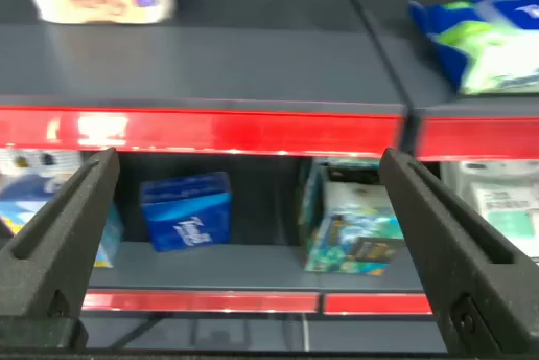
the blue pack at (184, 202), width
5.4 inches
